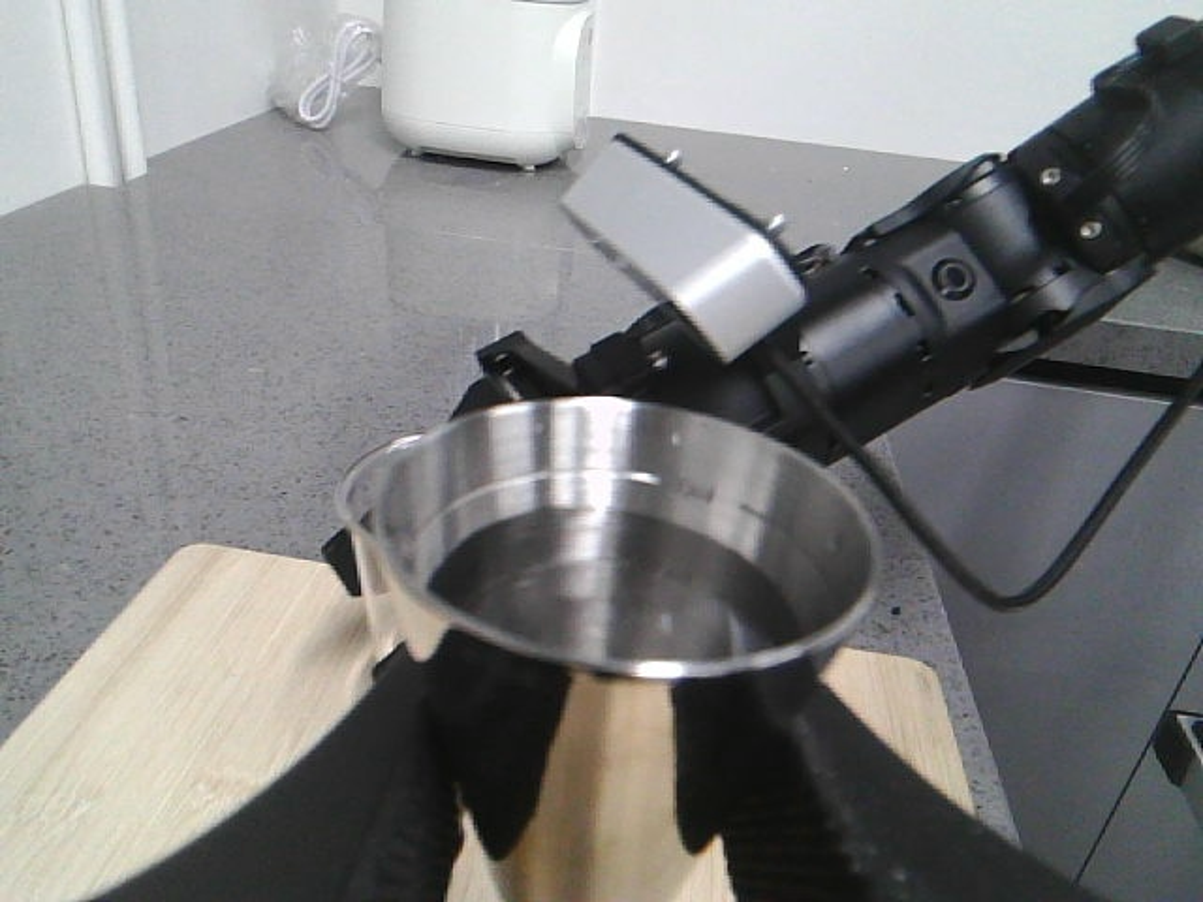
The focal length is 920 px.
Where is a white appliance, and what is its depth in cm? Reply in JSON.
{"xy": [485, 76], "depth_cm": 88.5}
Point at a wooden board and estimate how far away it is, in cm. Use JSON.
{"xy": [235, 658], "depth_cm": 29.3}
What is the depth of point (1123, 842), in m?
1.01
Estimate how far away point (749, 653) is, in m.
0.10
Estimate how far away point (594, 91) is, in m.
1.23
